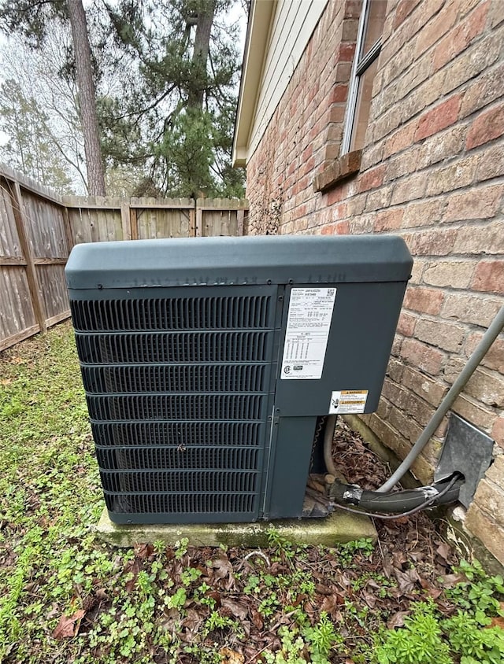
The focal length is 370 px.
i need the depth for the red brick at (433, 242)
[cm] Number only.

117.9

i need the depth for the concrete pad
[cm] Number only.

117.3

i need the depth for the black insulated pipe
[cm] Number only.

114.6

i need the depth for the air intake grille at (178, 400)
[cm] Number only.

102.5

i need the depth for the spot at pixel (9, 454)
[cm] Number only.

163.4

